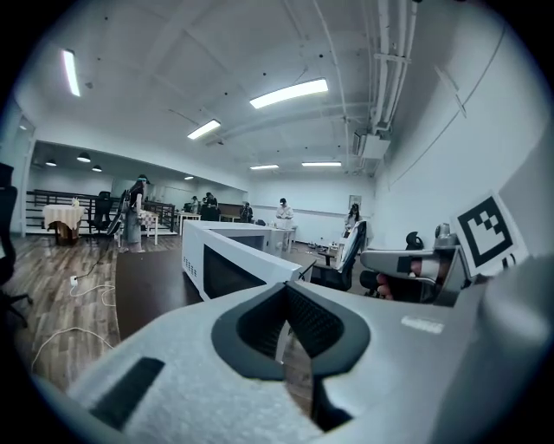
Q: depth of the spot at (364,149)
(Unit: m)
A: 2.513 m
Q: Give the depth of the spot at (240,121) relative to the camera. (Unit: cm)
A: 305.0 cm
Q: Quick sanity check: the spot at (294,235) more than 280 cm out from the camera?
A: yes
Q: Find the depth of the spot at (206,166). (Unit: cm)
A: 435.7 cm
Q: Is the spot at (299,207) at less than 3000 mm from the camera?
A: no
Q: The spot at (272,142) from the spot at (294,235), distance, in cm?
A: 362.8 cm
